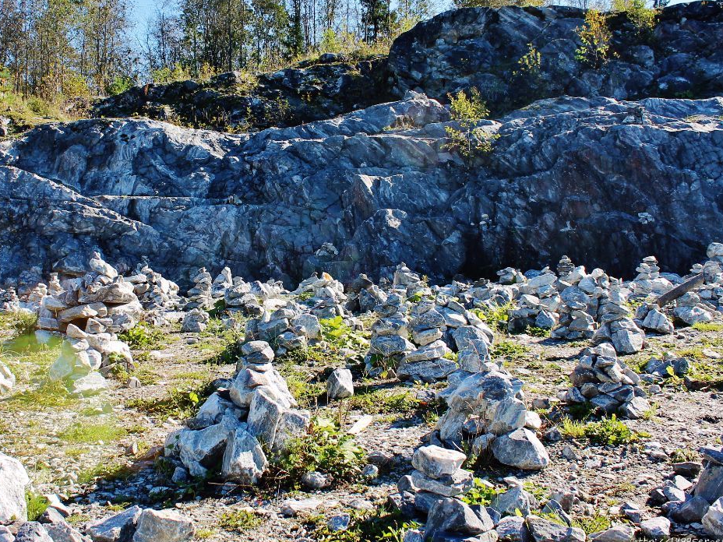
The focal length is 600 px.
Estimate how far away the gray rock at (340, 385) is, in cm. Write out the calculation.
Opposite edges: (340, 368), (340, 399)
Physical size ≈ 27.6 cm
Apparent size = 399 - 368 = 31 px
Depth = focal length · physical size / apparent size = 600 · 27.6 / 31 = 534.2 cm
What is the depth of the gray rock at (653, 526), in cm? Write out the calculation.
Opposite edges: (639, 527), (670, 527)
Physical size ≈ 14.7 cm
Apparent size = 670 - 639 = 31 px
Depth = focal length · physical size / apparent size = 600 · 14.7 / 31 = 284.5 cm
